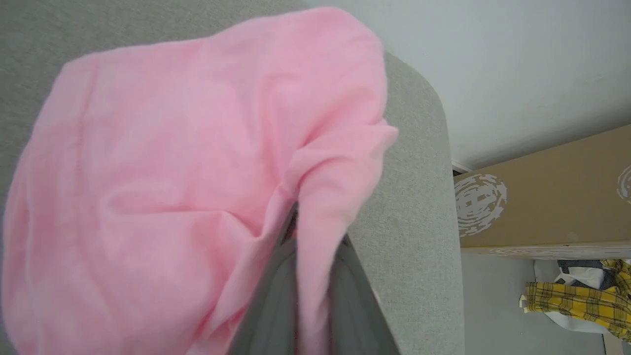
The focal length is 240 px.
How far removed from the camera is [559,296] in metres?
0.78

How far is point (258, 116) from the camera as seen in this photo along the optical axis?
0.15 m

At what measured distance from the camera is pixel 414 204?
269 millimetres

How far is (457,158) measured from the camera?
78.3 centimetres

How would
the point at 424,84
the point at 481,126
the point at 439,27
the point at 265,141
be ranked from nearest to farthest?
the point at 265,141 → the point at 424,84 → the point at 439,27 → the point at 481,126

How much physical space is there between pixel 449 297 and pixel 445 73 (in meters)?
0.45

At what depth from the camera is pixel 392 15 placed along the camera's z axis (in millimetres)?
406

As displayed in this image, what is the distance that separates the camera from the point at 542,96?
520mm

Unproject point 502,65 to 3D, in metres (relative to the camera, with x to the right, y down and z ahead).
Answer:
(0.364, -0.255, 0.465)

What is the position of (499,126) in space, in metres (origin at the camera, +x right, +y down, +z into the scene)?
(0.476, -0.181, 0.626)

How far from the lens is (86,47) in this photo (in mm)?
150

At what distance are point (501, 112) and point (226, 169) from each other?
68.8 centimetres

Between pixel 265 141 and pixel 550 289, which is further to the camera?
pixel 550 289

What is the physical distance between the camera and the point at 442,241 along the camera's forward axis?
0.27m

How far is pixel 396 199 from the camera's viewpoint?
0.841 ft

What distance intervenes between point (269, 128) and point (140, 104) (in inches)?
3.51

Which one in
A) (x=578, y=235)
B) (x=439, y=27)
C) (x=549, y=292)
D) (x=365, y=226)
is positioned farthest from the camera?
(x=549, y=292)

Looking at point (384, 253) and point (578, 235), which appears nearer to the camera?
point (384, 253)

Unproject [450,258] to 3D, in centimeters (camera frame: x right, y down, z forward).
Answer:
(15.0, 7.1, 27.2)

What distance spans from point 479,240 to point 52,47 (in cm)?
86.7

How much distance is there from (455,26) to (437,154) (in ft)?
0.86

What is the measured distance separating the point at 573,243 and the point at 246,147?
2.332ft

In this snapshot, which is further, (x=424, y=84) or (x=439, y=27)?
(x=439, y=27)
